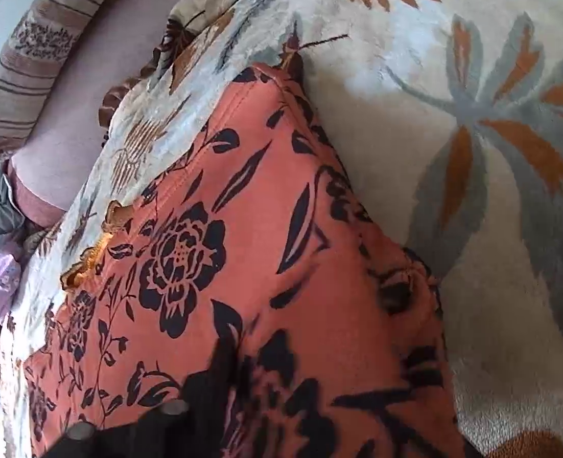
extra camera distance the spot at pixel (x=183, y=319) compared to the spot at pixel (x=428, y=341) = 6.9 centimeters
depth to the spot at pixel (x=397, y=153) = 13.3 centimeters
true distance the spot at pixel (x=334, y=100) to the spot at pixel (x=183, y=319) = 14.6 centimeters
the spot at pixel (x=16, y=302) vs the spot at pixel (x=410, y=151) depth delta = 41.5 centimeters
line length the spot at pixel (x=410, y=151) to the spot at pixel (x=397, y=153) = 0.6 centimeters
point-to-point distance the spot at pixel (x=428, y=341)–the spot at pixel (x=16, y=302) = 83.6 centimeters
